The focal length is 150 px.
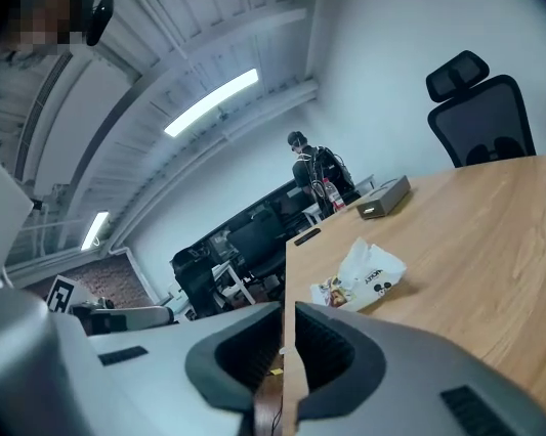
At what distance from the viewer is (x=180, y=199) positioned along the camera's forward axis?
10.103 ft

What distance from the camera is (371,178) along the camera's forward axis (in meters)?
1.807

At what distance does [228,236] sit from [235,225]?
17.3 cm

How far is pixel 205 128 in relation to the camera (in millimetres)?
2532

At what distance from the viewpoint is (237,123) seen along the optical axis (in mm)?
2230

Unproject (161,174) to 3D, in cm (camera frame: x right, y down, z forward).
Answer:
(-211.2, -84.2, 258.4)

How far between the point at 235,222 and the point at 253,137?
1.879 meters

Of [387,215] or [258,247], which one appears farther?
[258,247]

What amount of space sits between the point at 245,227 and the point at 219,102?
5.159ft

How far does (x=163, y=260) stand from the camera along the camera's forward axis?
315.7 centimetres

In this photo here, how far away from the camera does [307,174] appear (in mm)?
1368

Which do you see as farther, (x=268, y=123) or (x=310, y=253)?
(x=268, y=123)

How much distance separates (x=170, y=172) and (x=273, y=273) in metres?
2.524

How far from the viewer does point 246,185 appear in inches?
119.86

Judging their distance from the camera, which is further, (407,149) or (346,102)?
(346,102)

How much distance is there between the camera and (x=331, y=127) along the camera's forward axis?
2.321 metres

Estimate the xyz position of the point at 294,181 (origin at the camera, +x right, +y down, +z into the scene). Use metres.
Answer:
(0.423, -0.731, 3.035)

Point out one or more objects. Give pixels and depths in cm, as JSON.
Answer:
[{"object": "pack", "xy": [360, 275], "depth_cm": 21.1}]
